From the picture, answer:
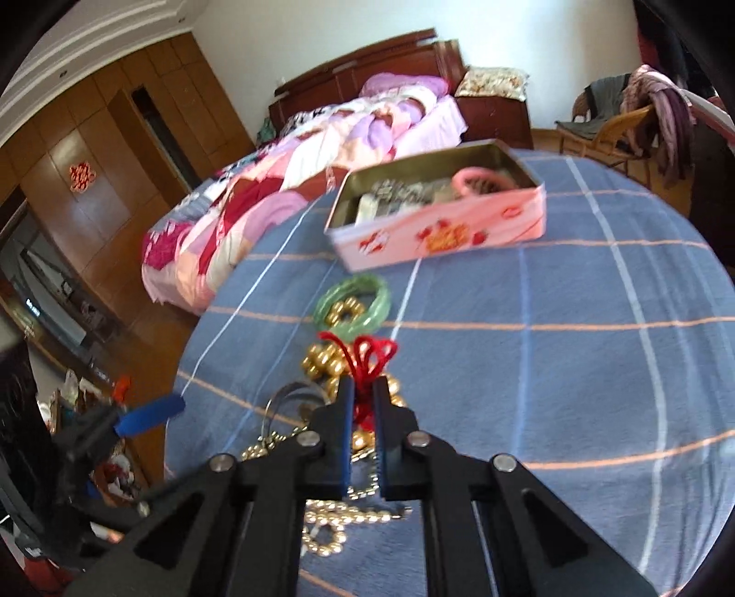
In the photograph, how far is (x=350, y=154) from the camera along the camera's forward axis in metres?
0.755

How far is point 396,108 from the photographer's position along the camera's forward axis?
3.449ft

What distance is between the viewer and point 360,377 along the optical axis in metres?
0.116

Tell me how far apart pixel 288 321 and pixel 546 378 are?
21.0cm

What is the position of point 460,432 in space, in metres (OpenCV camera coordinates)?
(0.054, 0.064, 0.135)

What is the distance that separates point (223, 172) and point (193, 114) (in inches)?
66.36

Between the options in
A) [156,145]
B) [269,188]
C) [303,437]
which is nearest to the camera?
[303,437]

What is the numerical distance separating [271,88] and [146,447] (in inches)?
135.57

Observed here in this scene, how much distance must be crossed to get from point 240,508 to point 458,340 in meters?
0.155

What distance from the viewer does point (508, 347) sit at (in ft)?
0.512

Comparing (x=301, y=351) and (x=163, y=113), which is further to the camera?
(x=163, y=113)

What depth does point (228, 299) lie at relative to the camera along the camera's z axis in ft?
1.016

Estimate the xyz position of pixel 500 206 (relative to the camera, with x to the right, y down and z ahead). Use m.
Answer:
(0.112, -0.084, 0.192)

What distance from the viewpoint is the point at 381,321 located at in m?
0.200

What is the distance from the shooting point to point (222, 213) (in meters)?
0.871

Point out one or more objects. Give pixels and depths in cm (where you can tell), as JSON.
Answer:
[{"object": "green bangle", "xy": [354, 306]}, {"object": "red cord", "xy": [368, 354]}, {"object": "open pink tin", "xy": [441, 234], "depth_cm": 22.1}, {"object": "pink bangle", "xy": [480, 176]}]

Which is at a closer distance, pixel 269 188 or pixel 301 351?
pixel 301 351

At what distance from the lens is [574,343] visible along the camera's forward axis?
135 millimetres
